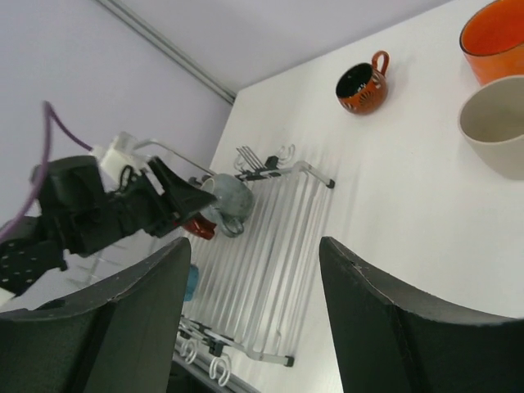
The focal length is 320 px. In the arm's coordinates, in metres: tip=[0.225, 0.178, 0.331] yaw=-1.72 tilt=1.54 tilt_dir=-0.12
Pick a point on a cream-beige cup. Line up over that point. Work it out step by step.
Cream-beige cup: pixel (492, 115)
Spot straight below the gripper: (464, 353)
Offset right in the picture ≈ 0.130 m
Offset up in the picture ≈ 0.213 m
Picture right, in the arm's axes = (cos(yaw), sin(yaw)) = (cos(-1.72), sin(-1.72)) = (-0.149, -0.989)
Picture up, in the arm's axes = (-sin(yaw), cos(yaw)) = (0.989, -0.149)
Move = offset right × picture right + offset up × picture up = 0.130 × (-0.149, -0.989) + 0.213 × (0.989, -0.149) = (0.191, -0.160) m
Target = tip + move = (0.225, 0.178) + (0.191, -0.160) = (0.416, 0.018) m
Distance to move = √(0.191² + (-0.160)²) = 0.249 m
Lined up before the move (within 0.02 m)? 0.249 ≥ 0.02, so no
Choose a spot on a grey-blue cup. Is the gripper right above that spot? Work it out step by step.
Grey-blue cup: pixel (232, 209)
Spot straight below the gripper: (464, 353)
Offset right in the picture ≈ -0.266 m
Offset up in the picture ≈ 0.265 m
Picture right, in the arm's axes = (cos(yaw), sin(yaw)) = (cos(-1.72), sin(-1.72)) = (-0.149, -0.989)
Picture up, in the arm's axes = (-sin(yaw), cos(yaw)) = (0.989, -0.149)
Move = offset right × picture right + offset up × picture up = -0.266 × (-0.149, -0.989) + 0.265 × (0.989, -0.149) = (0.302, 0.224) m
Target = tip + move = (0.225, 0.178) + (0.302, 0.224) = (0.527, 0.402) m
Distance to move = √(0.302² + 0.224²) = 0.376 m
Lined up (within 0.02 m)? 0.376 ≥ 0.02, so no
